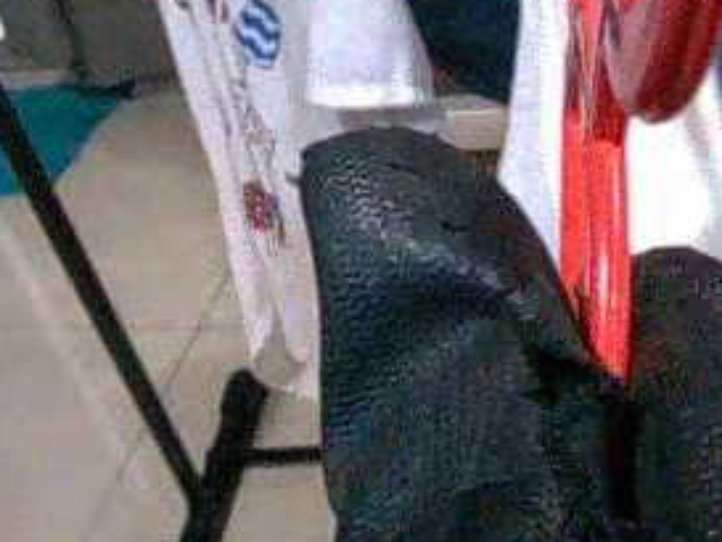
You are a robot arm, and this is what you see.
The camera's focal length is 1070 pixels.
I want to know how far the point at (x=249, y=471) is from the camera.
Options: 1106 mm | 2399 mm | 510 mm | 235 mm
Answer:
1106 mm
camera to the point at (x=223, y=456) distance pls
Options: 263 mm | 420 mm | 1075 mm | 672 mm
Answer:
1075 mm
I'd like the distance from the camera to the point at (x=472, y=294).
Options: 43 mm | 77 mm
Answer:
77 mm
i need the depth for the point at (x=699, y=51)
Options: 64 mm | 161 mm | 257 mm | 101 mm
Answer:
64 mm
